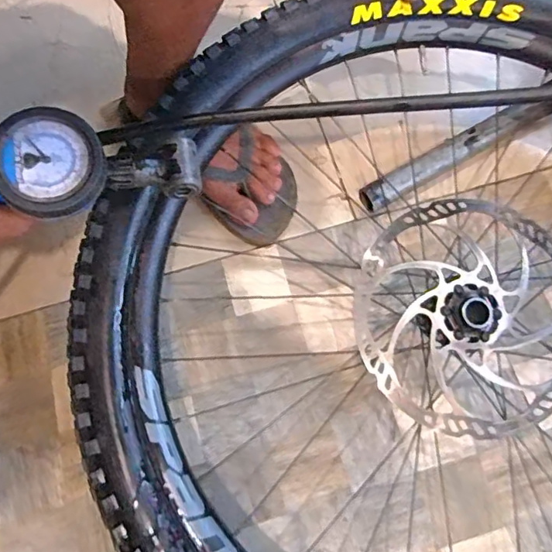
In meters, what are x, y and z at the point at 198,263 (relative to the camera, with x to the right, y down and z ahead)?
(-0.089, -0.018, 0.602)

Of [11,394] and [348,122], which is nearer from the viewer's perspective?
[11,394]

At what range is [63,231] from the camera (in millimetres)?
604

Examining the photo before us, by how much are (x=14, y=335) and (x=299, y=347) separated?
311mm

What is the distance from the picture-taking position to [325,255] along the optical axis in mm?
592

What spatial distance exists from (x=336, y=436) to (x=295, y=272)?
17.2 cm

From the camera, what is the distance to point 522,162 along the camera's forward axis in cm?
63.3

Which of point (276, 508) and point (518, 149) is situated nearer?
point (276, 508)

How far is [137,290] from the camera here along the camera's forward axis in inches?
19.02

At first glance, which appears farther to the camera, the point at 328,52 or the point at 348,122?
the point at 348,122

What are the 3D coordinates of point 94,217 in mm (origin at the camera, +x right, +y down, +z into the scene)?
(-165, -55, 469)

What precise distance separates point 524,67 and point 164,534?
1.803 feet

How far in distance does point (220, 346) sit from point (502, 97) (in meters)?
0.376

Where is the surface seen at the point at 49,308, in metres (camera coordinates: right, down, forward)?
(-0.250, 0.032, 0.587)

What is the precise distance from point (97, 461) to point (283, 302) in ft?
0.792

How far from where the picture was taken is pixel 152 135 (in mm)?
466

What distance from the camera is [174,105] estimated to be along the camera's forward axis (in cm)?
48.0

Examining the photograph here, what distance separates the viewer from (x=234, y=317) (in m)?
0.588

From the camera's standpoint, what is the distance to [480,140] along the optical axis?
0.600 meters

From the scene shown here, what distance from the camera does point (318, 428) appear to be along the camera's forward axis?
21.97 inches

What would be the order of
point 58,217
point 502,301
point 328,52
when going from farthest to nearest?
point 328,52 → point 502,301 → point 58,217

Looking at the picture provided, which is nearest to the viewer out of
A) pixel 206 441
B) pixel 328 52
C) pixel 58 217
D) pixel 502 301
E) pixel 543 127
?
pixel 58 217

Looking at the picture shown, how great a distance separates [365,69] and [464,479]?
488mm
